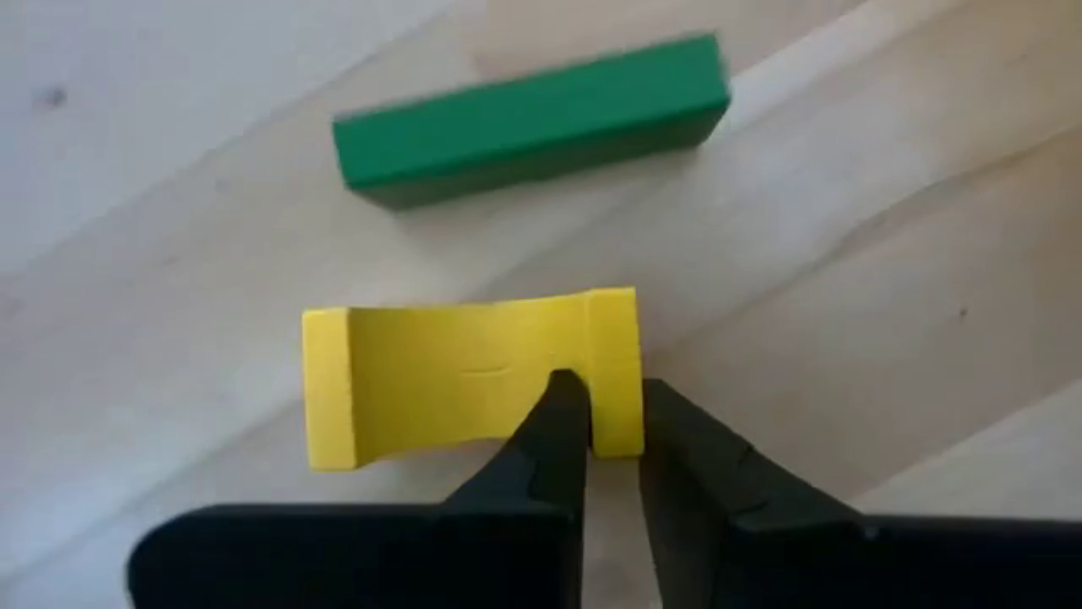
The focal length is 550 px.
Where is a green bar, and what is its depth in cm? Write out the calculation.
Location: (568, 119)
Edges: (342, 168), (725, 84)
Size in the image = √((725 − 342)² + (168 − 84)²) = 392 px
Real size ≈ 7.1 cm
Depth = focal length × real size / size in the image = 550 × 7.1 / 392 = 10.0 cm
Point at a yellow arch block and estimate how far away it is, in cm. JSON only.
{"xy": [426, 378], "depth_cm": 10.8}
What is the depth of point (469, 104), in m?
0.100
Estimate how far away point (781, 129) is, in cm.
12.0
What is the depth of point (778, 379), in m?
0.119
